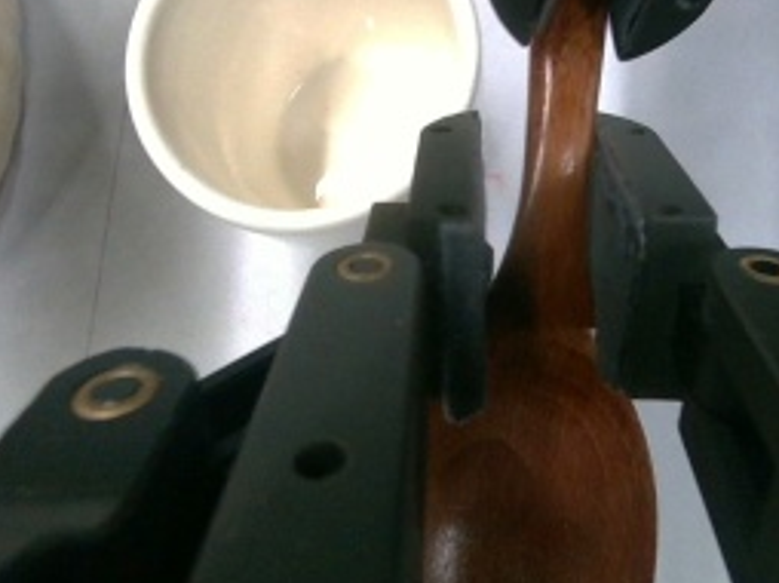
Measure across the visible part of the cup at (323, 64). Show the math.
True span ≈ 6.2 cm
Edge pixels: (127, 64), (476, 64)
Span in the image = 476 - 127 = 349 px
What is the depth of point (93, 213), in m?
0.18
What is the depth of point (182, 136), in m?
0.12
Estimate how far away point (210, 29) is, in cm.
13.1
